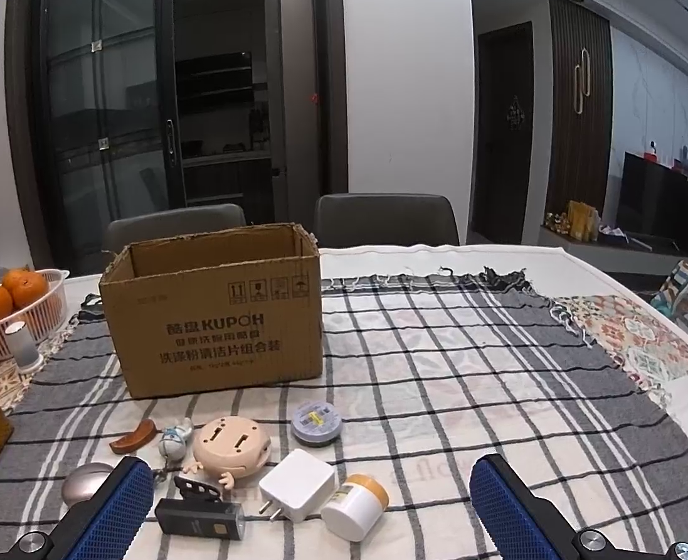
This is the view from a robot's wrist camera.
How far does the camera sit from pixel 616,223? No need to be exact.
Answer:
Approximately 2.74 metres
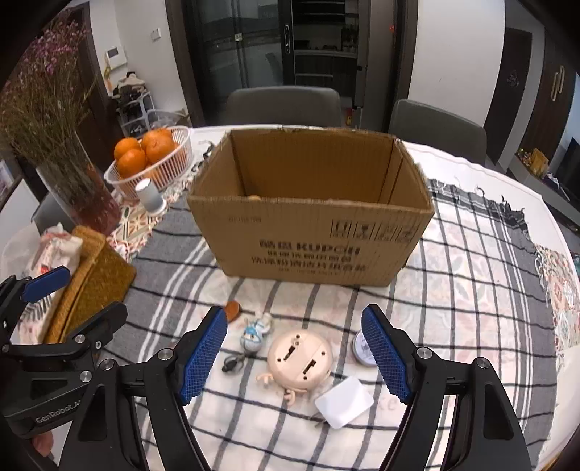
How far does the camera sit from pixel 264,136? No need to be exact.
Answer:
Approximately 0.27 metres
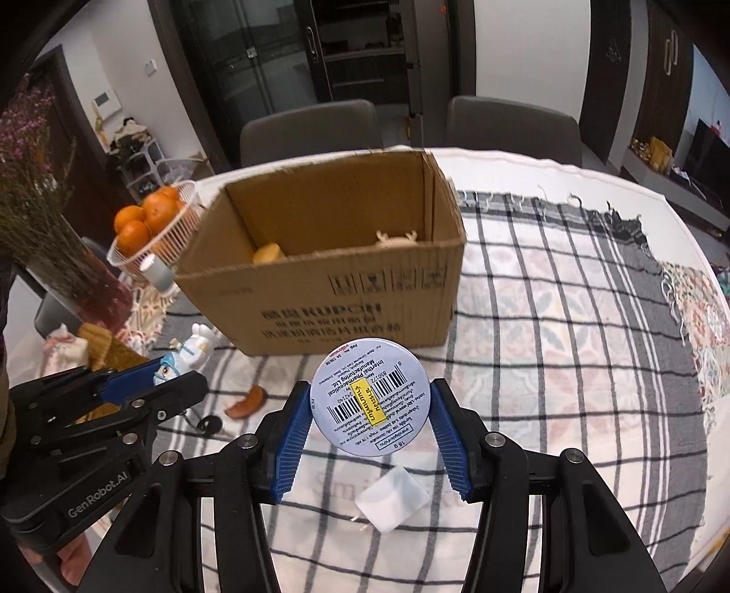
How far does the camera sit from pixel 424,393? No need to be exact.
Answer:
Approximately 0.11 metres
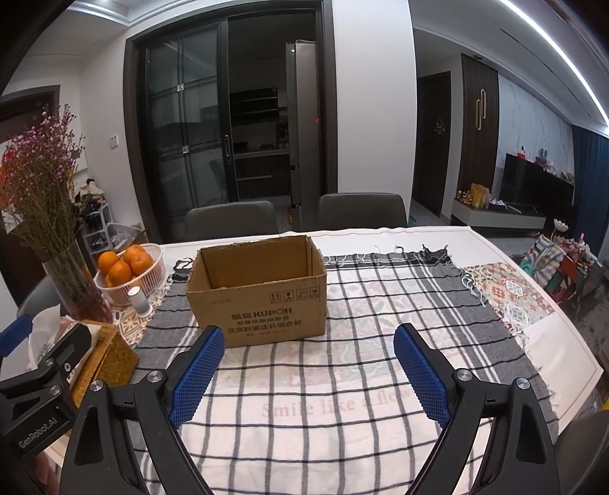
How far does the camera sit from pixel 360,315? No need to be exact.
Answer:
Approximately 0.49 metres
